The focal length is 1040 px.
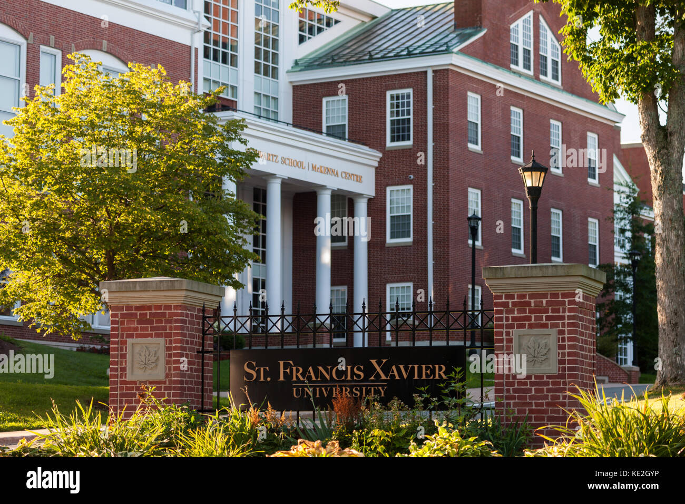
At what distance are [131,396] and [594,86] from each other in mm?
13953

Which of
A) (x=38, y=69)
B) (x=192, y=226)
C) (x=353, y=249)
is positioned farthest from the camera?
(x=353, y=249)

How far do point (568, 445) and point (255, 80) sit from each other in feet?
115

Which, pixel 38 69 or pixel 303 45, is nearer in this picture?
pixel 38 69

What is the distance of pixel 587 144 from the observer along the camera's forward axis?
48.2 metres

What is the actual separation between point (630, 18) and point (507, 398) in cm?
1418

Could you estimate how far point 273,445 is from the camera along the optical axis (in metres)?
11.1

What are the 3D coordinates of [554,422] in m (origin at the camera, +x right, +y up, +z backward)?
(2.22, -1.79, -10.95)

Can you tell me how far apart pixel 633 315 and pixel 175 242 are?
66.0 ft

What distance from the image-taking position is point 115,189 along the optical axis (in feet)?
69.4

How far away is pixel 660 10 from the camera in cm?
2280

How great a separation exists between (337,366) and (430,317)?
4.47 feet

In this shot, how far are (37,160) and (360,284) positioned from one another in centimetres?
2019

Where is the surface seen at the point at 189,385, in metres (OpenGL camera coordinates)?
(-1.82, -1.60, -12.47)

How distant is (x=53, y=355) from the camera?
1032 inches

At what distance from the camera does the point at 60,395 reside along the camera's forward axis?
67.9 feet

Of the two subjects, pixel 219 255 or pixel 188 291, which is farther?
pixel 219 255

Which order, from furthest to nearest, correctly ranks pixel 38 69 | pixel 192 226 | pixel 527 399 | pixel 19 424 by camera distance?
pixel 38 69
pixel 192 226
pixel 19 424
pixel 527 399

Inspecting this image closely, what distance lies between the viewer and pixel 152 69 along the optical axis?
23.5 meters

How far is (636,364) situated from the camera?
37.9 metres

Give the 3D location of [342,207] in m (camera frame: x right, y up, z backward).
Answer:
(-0.01, 1.81, -42.34)

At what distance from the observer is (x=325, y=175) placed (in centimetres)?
3956

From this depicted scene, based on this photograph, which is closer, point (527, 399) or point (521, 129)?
point (527, 399)
